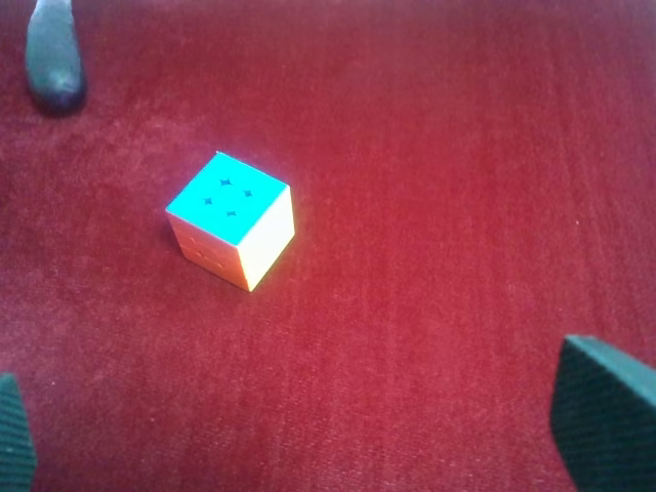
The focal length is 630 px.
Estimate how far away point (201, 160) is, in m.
0.48
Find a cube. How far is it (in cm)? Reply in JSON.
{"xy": [231, 217], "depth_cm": 38.0}
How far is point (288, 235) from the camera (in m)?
0.43
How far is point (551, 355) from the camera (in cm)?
39.1
